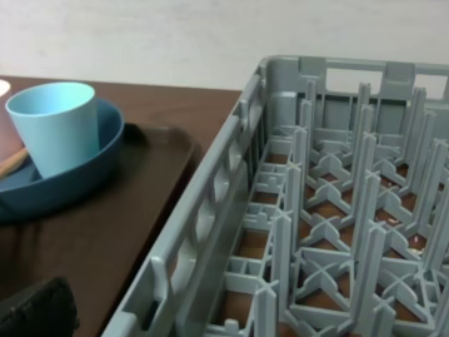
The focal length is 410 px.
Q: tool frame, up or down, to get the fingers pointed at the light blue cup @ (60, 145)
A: down
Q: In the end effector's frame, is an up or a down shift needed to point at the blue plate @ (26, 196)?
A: down
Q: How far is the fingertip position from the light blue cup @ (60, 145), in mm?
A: around 335mm
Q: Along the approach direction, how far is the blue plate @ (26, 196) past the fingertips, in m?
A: around 0.219m
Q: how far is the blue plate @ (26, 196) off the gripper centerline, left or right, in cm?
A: 19.8cm to the left
